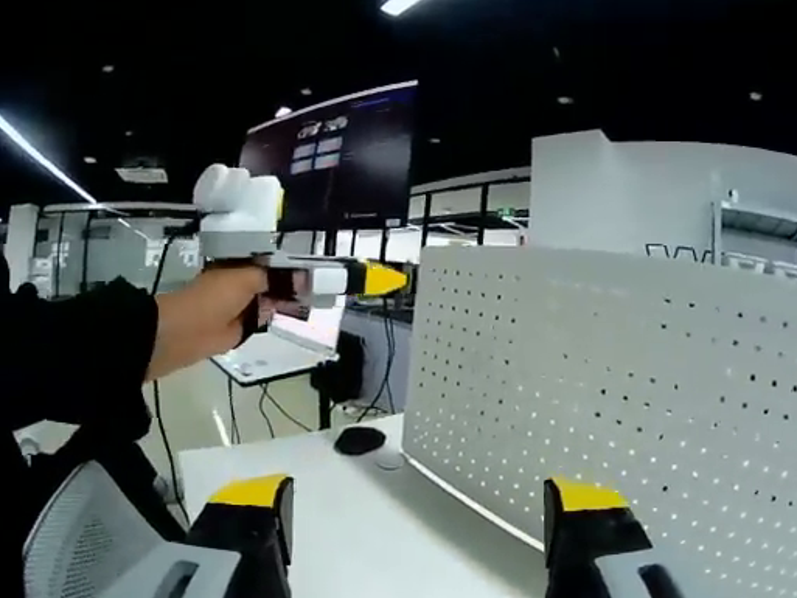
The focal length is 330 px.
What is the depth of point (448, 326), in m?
0.471
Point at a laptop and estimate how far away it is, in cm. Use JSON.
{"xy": [295, 345], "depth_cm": 83.9}
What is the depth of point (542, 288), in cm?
34.8
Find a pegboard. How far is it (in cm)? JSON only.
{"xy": [597, 326], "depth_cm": 29.8}
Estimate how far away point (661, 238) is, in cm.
203.9
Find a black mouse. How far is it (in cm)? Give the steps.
Location: (354, 441)
Opposite edges: (337, 441), (384, 441)
Size in pixels = 384 - 337 = 47 px
Physical size ≈ 8.9 cm
Depth = focal length * physical size / size in pixels = 330 * 8.9 / 47 = 62.5 cm
